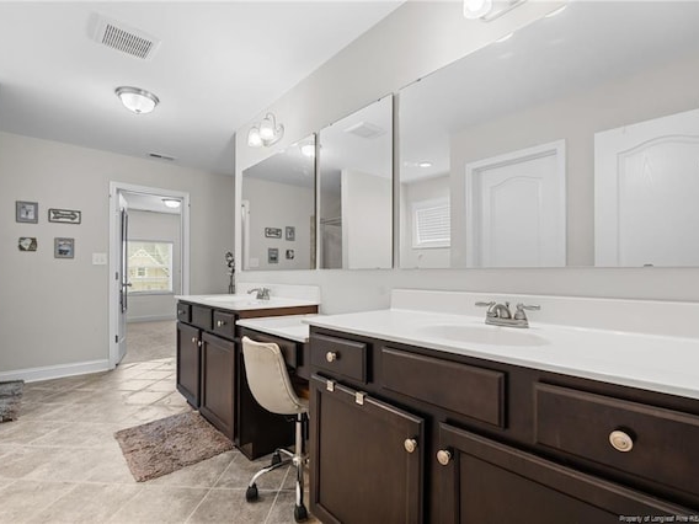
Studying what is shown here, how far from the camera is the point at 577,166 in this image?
1211 mm

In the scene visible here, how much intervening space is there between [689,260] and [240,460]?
229 cm

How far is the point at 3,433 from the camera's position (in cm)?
247

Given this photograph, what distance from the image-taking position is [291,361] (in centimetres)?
162

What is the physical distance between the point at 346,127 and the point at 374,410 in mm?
1716

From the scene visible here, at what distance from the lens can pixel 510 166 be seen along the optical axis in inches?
55.8

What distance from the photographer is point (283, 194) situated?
287cm

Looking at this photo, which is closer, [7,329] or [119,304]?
[7,329]

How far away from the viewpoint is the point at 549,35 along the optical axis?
128cm

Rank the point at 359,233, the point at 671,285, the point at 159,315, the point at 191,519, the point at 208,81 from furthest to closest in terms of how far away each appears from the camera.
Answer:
the point at 159,315 → the point at 208,81 → the point at 359,233 → the point at 191,519 → the point at 671,285

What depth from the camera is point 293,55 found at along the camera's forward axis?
2.33 meters

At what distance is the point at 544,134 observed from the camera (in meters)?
1.31

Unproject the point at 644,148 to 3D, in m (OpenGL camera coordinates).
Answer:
(0.92, 0.36, -1.06)

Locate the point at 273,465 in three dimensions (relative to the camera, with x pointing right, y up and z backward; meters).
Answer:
(-0.39, -1.06, -1.81)

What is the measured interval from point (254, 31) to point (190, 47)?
0.48 metres

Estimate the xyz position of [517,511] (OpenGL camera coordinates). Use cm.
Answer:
(39, -58, -80)

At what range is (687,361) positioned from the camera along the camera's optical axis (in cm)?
77

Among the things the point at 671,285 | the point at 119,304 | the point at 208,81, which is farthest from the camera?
the point at 119,304

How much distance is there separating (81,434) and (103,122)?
2.76 m

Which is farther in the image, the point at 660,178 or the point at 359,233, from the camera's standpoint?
the point at 359,233

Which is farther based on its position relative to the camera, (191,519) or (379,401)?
(191,519)

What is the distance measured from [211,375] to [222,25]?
7.14 feet

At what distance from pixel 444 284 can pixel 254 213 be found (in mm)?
2174
